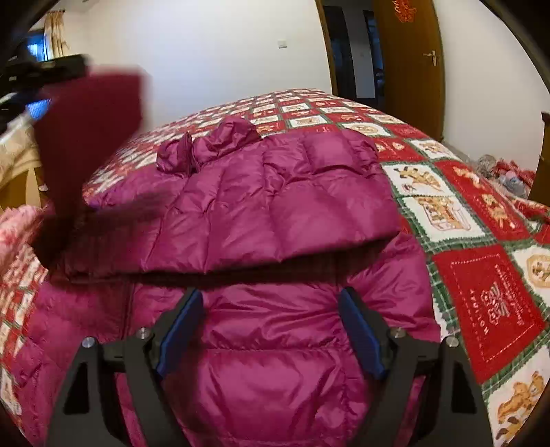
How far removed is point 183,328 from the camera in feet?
0.265

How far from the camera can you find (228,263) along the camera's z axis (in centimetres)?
11.8

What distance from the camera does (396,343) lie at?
6.0 centimetres

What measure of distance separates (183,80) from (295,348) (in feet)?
6.907

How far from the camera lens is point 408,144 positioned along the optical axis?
0.245 meters

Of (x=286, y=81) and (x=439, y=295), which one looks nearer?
(x=439, y=295)

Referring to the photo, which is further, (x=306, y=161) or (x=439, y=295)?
(x=306, y=161)

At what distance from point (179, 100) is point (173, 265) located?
2026 millimetres

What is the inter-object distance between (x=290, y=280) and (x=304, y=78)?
6.880ft

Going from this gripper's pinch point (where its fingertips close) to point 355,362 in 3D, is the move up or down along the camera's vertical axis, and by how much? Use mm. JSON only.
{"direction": "down", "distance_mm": 23}

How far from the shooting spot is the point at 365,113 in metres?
0.398

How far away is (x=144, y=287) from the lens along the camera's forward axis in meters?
0.133

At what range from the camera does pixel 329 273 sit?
0.376ft

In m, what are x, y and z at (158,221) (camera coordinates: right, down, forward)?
(-0.095, -0.010, 0.163)

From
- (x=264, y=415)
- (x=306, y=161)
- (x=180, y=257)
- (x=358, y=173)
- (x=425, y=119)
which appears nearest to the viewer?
(x=264, y=415)

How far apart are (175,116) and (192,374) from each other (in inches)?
82.98

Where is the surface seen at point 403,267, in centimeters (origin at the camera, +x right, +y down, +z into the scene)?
(7.2, 1.8, 9.7)

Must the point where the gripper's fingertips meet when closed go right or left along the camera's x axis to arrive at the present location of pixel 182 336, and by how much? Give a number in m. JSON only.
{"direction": "left", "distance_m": 0.039}

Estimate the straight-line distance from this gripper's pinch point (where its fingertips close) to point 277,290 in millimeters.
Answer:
20

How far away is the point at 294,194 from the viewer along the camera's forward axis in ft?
0.483

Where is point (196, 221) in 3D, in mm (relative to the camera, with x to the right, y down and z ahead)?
(-55, -10, 152)

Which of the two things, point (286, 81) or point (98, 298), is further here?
point (286, 81)

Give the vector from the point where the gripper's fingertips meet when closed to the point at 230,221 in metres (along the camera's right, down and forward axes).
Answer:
(-0.028, -0.045, 0.015)

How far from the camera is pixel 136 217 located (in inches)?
7.13

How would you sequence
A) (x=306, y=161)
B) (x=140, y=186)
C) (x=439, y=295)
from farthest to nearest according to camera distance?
(x=140, y=186) > (x=306, y=161) > (x=439, y=295)

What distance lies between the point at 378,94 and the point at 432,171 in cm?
381.4

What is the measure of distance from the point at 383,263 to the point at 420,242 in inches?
1.91
